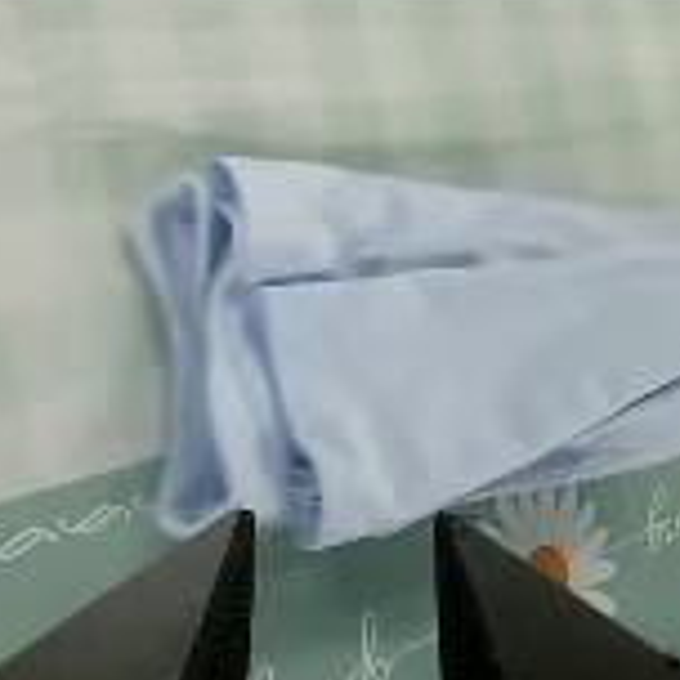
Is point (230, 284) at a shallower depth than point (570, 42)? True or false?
true
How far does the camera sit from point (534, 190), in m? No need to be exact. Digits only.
0.66
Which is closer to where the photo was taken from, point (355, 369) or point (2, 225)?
point (2, 225)
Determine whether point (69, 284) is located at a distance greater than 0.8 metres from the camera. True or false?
false
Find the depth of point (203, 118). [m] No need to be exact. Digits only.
0.53
